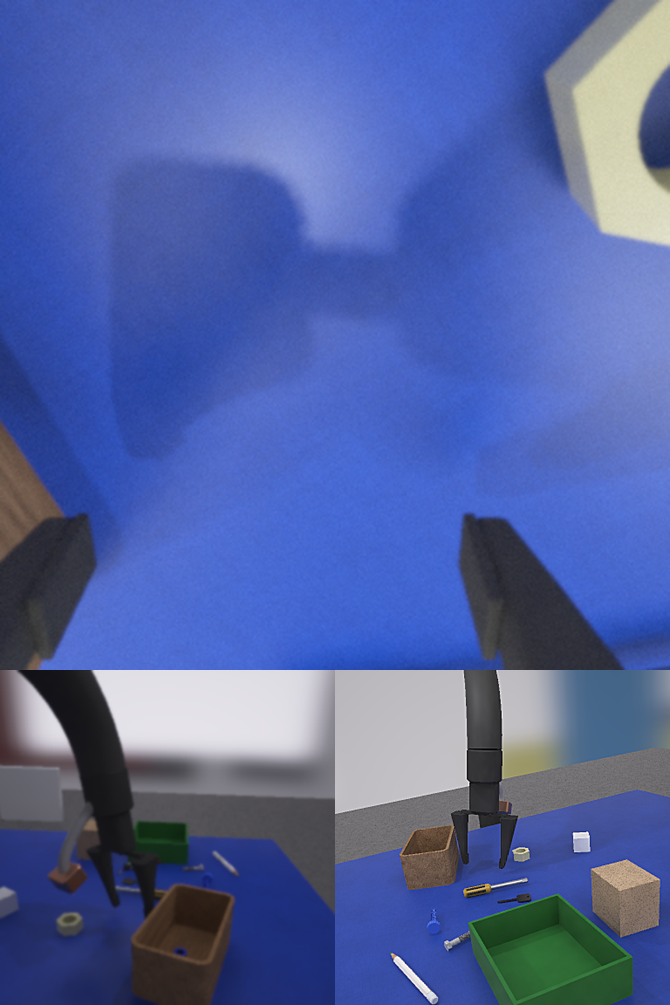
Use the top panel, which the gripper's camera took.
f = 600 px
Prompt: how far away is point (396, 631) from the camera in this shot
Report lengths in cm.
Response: approx. 14.7 centimetres

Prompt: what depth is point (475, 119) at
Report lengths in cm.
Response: approx. 8.7 centimetres

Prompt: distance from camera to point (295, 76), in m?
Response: approx. 0.087 metres

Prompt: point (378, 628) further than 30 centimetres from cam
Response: no

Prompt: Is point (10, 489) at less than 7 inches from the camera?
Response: yes

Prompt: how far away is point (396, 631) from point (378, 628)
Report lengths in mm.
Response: approx. 4 millimetres

